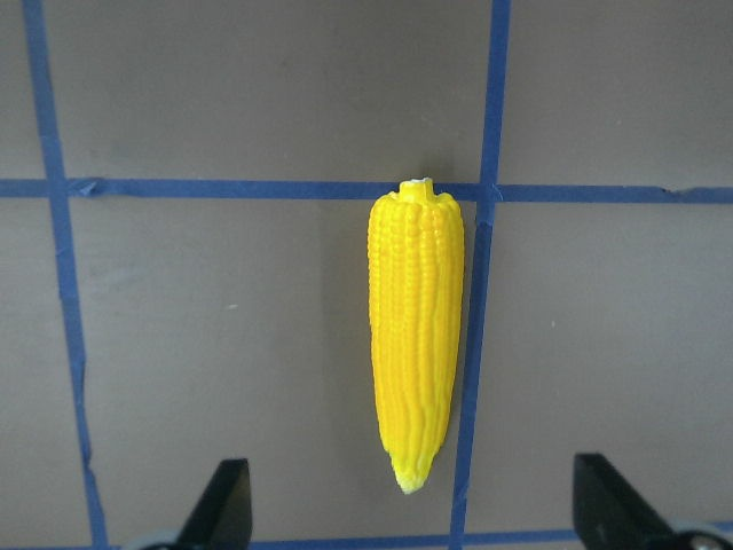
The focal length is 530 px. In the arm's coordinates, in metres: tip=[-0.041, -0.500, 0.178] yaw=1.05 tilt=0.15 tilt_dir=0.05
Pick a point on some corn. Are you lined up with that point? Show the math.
Corn: pixel (415, 345)
Going straight down, the gripper lands at: (373, 332)
Offset right in the picture ≈ 0.021 m
Offset up in the picture ≈ -0.004 m
Picture right, in the arm's axes = (cos(yaw), sin(yaw)) = (cos(1.05), sin(1.05)) = (0.498, 0.867)
Picture up, in the arm's axes = (-sin(yaw), cos(yaw)) = (-0.867, 0.498)
Move = offset right · picture right + offset up · picture up = 0.021 · (0.498, 0.867) + (-0.004) · (-0.867, 0.498) = (0.014, 0.016) m
Target = tip + move = (-0.041, -0.500) + (0.014, 0.016) = (-0.027, -0.484) m
Distance to move = √(0.014² + 0.016²) = 0.021 m
Lined up (within 0.02 m)? 0.021 ≥ 0.02, so no
